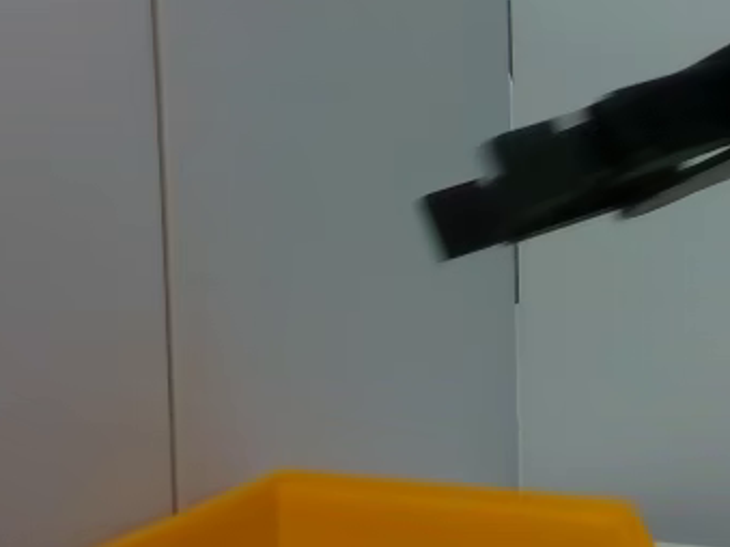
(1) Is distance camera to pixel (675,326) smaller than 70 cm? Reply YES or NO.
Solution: NO.
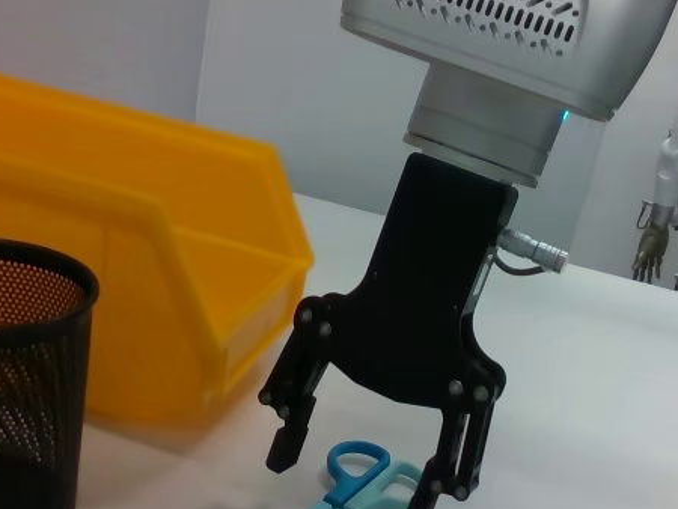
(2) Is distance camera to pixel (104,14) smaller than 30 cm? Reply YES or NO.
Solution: NO.
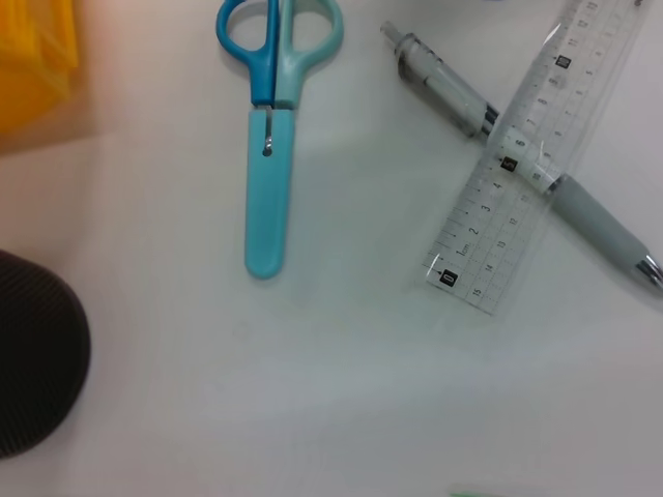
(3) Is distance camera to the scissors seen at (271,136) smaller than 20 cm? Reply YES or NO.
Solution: NO.
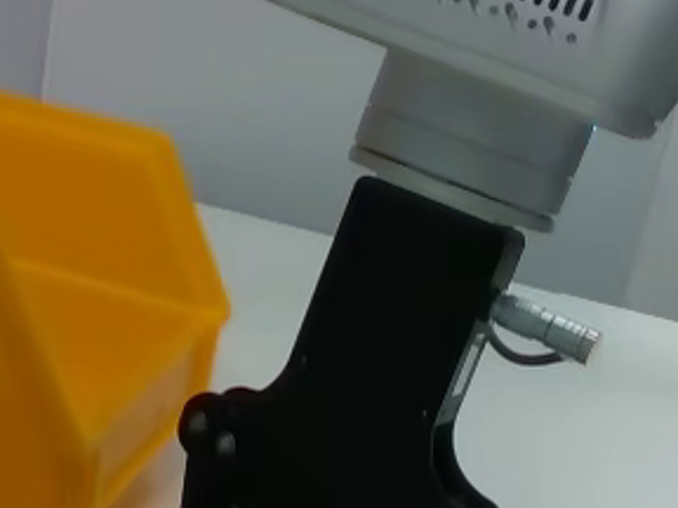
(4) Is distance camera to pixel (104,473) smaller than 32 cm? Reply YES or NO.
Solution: NO.
